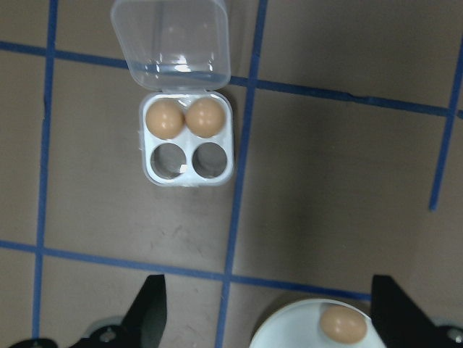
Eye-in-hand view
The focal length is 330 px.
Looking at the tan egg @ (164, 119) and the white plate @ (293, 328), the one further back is the white plate.
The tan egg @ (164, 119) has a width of 37 mm.
